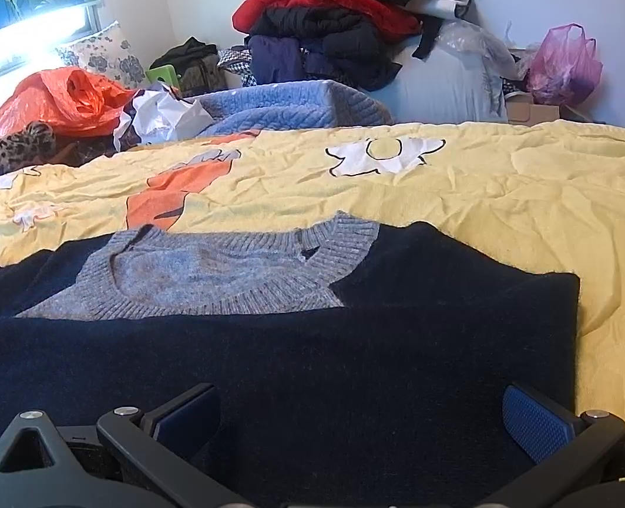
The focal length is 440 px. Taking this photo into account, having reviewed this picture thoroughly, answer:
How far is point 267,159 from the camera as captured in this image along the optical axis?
405mm

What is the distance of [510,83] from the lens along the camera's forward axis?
4.890 ft

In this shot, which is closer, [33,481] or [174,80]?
[33,481]

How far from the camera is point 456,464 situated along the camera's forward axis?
118mm

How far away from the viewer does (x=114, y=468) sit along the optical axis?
8.0cm

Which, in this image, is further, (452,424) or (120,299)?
(120,299)

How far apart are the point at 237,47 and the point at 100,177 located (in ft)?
4.160

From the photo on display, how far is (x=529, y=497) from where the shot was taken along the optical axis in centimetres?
5.4

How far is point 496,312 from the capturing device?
0.165 meters

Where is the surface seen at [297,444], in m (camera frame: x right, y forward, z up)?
(-0.006, 0.135, -0.063)

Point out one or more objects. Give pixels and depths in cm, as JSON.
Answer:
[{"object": "pink bag", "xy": [565, 62], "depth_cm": 135.3}, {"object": "small navy sweater", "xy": [276, 362], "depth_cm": 16.5}, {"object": "blue knit blanket", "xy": [289, 102], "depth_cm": 67.8}, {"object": "orange bag", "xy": [60, 102], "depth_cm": 75.2}]

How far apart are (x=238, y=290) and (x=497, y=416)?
0.146 m

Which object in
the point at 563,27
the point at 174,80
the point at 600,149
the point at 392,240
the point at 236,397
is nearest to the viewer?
the point at 236,397

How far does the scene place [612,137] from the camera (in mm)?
326

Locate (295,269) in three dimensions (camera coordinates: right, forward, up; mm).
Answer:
(-9, 234, -8)

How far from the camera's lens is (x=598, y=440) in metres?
0.068

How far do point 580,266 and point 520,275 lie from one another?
34 millimetres

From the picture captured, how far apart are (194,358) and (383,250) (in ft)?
0.368
